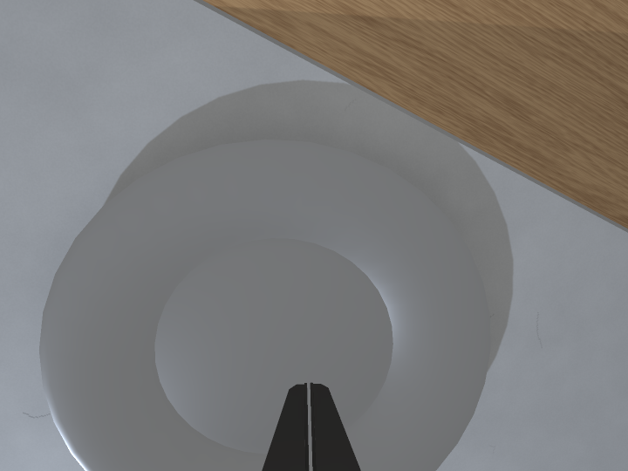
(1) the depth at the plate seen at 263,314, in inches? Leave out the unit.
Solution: 7.2
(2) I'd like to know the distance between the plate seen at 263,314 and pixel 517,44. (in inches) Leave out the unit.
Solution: 31.9
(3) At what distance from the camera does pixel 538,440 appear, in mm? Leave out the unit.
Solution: 220
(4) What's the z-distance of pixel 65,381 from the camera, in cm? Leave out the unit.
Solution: 16.9
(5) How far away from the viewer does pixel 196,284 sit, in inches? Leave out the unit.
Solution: 7.0
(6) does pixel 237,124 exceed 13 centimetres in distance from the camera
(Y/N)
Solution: Y
